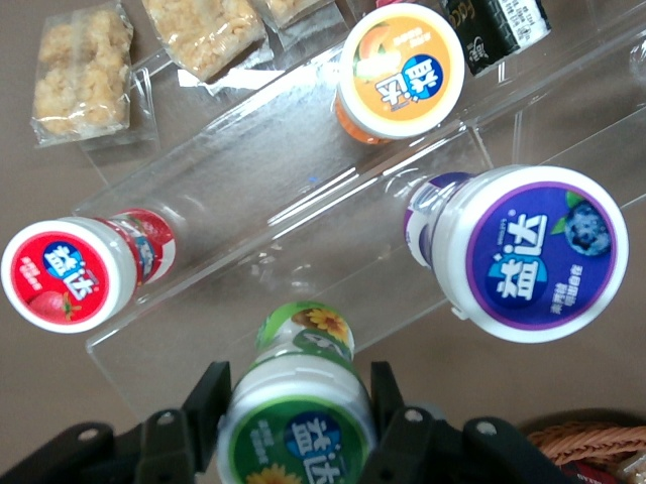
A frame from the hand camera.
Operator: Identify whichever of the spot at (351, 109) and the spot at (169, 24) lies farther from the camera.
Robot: the spot at (169, 24)
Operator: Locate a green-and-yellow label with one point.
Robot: (298, 428)
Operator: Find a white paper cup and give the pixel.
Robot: white paper cup not found
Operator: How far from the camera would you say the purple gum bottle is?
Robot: 115 mm
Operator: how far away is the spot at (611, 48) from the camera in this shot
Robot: 321 mm
